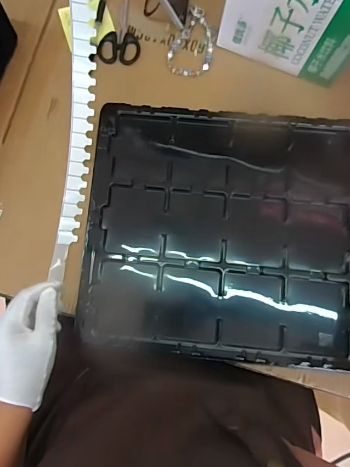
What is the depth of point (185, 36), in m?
0.57
